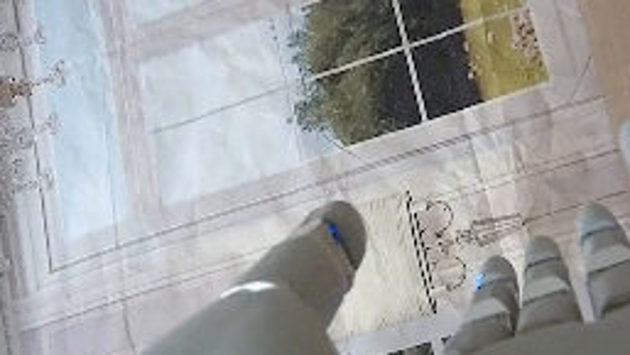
The camera is separated from the spot at [481, 25] by 0.524 m.
Between the spot at [417, 106] and the spot at [136, 79], the one lying at greater depth is the spot at [136, 79].
The spot at [101, 133] is at a depth of 0.655 m.
The distance between the lens and the spot at [405, 28] is 0.551 m.
The distance from the spot at [136, 79] to the spot at [417, 106] is 0.314 m.
